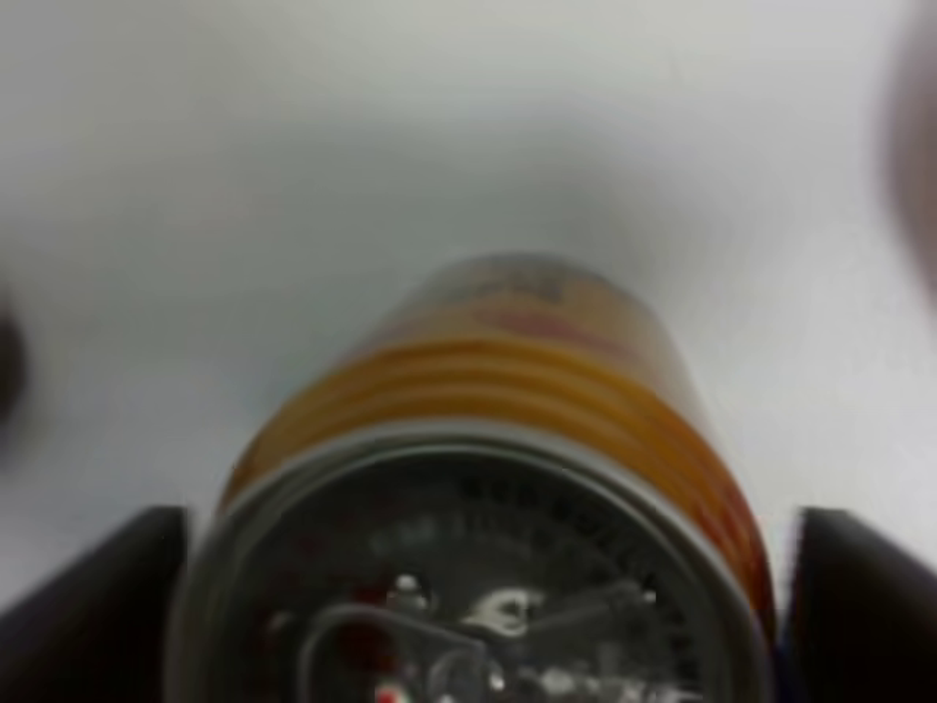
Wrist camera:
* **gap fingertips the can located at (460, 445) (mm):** 47
